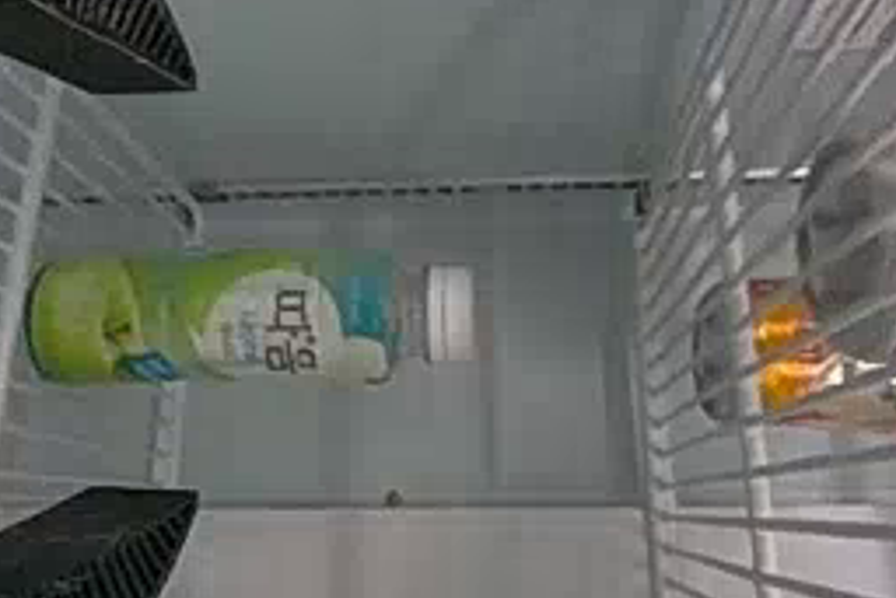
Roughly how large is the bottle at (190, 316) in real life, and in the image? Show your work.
Actual size ≈ 17.3 cm
Edge pixels: (29, 316), (470, 316)
Size in the image = 470 - 29 = 441 px
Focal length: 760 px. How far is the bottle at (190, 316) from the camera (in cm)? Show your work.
Distance from the camera = focal length × actual size / size in the image = 760 × 17.3 / 441 = 29.8 cm
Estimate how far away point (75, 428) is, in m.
0.438
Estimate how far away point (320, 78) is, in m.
0.354
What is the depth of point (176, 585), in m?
0.428
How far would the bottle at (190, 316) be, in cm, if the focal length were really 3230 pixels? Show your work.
Distance from the camera = focal length × actual size / size in the image = 3230 × 17.3 / 441 = 126.7 cm
